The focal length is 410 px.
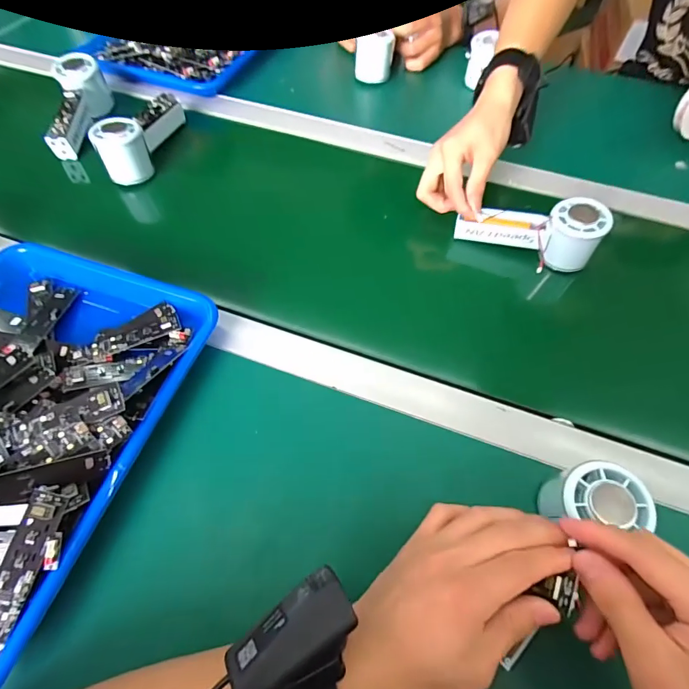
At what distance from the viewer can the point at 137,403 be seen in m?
0.34

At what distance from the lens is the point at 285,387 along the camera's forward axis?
0.38 m

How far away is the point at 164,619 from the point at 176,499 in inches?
3.21

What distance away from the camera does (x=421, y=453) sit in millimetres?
338

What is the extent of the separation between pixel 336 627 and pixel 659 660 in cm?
16.2

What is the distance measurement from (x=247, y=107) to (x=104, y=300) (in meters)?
0.37

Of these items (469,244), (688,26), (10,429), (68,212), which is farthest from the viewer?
(68,212)

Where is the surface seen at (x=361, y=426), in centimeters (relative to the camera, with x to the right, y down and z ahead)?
(1.5, 7.1, 35.9)

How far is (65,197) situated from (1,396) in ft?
3.75

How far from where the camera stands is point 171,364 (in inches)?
13.92

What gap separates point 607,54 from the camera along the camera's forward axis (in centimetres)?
99.2

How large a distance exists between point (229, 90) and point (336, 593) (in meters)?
0.68

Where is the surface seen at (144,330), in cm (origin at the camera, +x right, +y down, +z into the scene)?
(-18.5, -1.3, 38.3)

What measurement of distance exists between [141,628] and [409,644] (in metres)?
0.20

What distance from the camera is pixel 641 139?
1.916 ft

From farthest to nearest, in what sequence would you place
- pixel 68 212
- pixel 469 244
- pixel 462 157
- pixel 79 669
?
pixel 68 212, pixel 469 244, pixel 462 157, pixel 79 669

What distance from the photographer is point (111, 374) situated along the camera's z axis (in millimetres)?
367

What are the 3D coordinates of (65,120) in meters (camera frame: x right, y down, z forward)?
(-0.362, -0.291, 0.536)

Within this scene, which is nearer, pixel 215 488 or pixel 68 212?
pixel 215 488

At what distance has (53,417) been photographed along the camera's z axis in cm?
30.9

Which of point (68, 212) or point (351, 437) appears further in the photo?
point (68, 212)

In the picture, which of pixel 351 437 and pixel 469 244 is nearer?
pixel 351 437

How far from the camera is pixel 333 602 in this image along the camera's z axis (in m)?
0.23
